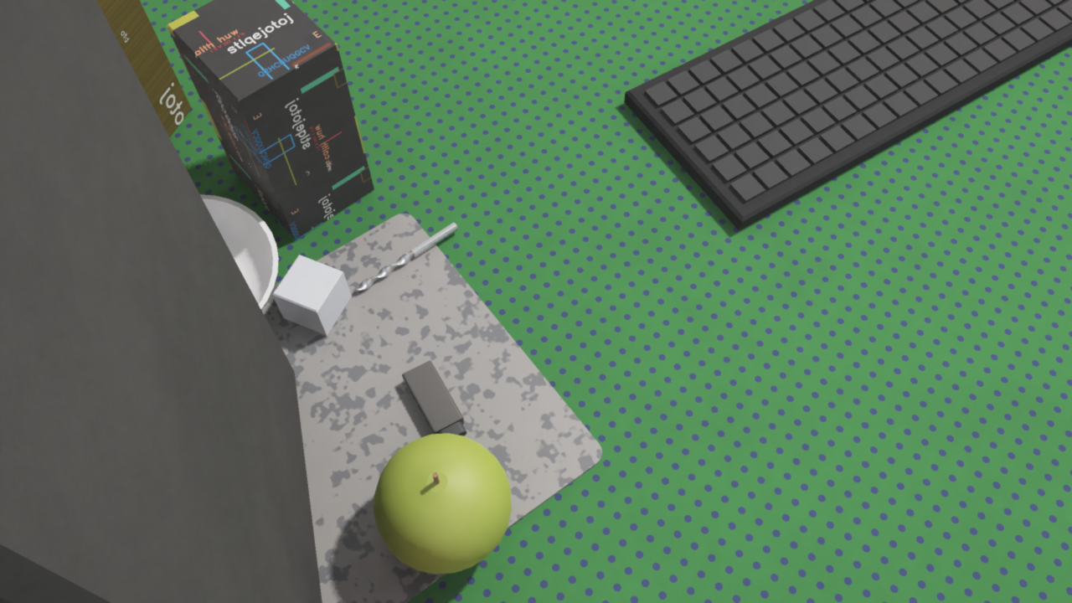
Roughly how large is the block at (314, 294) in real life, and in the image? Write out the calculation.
True size ≈ 3.9 cm
Opposite edges: (284, 276), (341, 312)
Size in pixels = √((341 − 284)² + (312 − 276)²) = 67 px
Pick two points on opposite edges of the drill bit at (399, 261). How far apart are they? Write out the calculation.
True size ≈ 7.7 cm
Opposite edges: (355, 291), (457, 225)
Size in pixels = √((457 − 355)² + (291 − 225)²) = 121 px
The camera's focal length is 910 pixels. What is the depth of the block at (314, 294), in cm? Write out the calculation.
Distance from the camera = focal length × true size / size in pixels = 910 × 3.9 / 67 = 53.0 cm
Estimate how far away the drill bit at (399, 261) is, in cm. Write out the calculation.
Distance from the camera = focal length × true size / size in pixels = 910 × 7.7 / 121 = 57.9 cm
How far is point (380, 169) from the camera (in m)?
0.619
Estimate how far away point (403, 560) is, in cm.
45.1
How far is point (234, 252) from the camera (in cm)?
57.5
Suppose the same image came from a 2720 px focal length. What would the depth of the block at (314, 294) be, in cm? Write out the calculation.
Distance from the camera = focal length × true size / size in pixels = 2720 × 3.9 / 67 = 158.3 cm
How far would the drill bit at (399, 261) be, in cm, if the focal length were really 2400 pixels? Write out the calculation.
Distance from the camera = focal length × true size / size in pixels = 2400 × 7.7 / 121 = 152.7 cm
